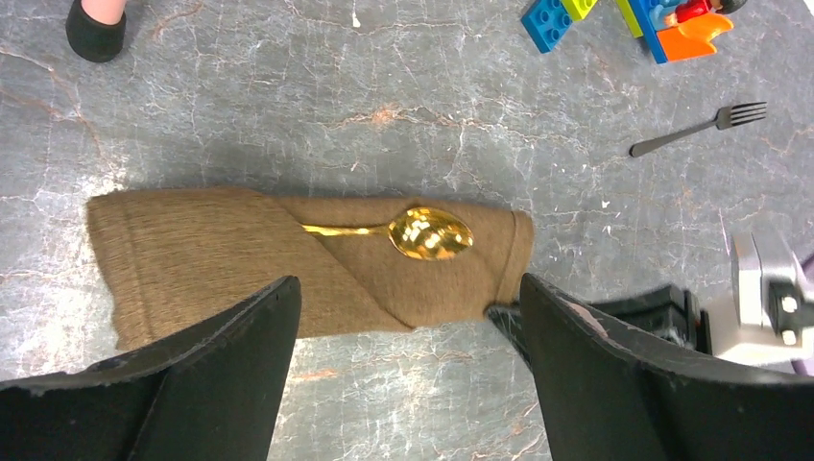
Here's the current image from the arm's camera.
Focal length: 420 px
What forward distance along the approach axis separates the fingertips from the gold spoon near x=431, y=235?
It's 8.7cm.
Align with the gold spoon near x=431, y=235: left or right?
Right, as far as I can tell.
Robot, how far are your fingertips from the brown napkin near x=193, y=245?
About 11.1cm straight-line.
